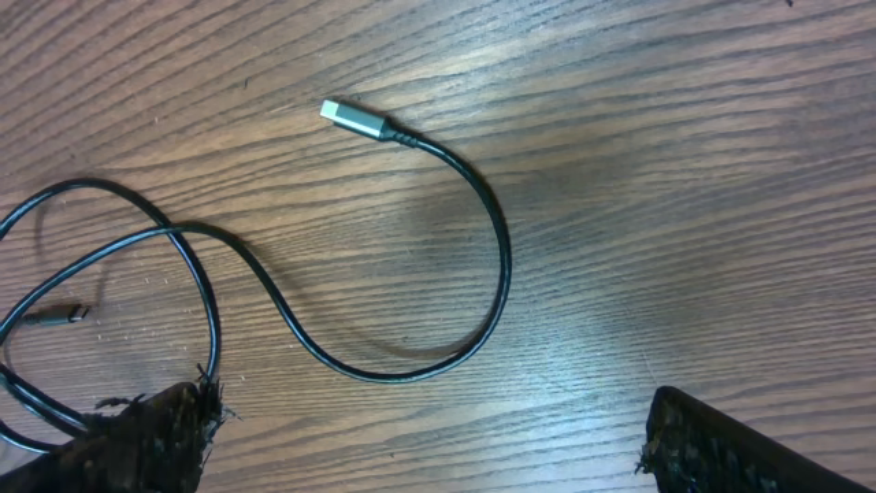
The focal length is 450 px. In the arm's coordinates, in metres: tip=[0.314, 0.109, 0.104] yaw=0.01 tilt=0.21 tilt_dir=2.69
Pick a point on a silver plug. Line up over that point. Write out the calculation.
Silver plug: at (348, 119)
Spot straight below the gripper: (483, 240)
Error right in the picture ≈ -0.058 m
Error up in the picture ≈ 0.052 m
Picture right, in the arm's axes = (cos(yaw), sin(yaw)) = (cos(0.01), sin(0.01)) = (1.000, 0.010)
Picture up, in the arm's axes = (-sin(yaw), cos(yaw)) = (-0.010, 1.000)
Move = error right × picture right + error up × picture up = -0.058 × (1.000, 0.010) + 0.052 × (-0.010, 1.000) = (-0.059, 0.051) m
Goal = tip + move = (0.314, 0.109) + (-0.059, 0.051) = (0.255, 0.160) m
Distance to move = √((-0.059)² + 0.051²) = 0.078 m
Lined up before the move (within 0.02 m)? 0.078 ≥ 0.02, so no
